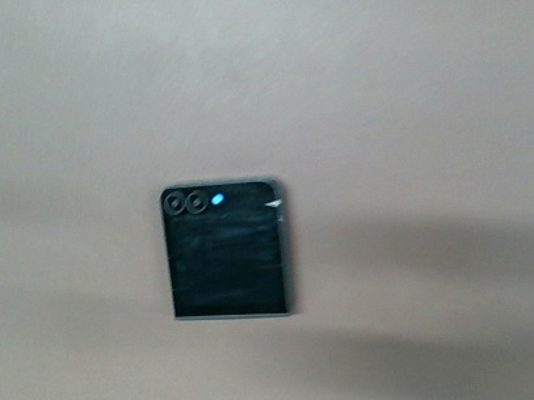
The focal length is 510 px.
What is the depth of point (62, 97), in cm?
30.7
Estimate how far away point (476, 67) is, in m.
0.273
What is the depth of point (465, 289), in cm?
29.7
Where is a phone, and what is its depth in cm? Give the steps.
Position in the image: (223, 227)
Endpoints: (221, 182), (230, 316)
Span in pixels = √((230 − 221)² + (316 − 182)²) = 134 px
True span ≈ 8.3 cm
Distance from the camera = focal length × true span ÷ span in pixels = 510 × 8.3 ÷ 134 = 31.6 cm
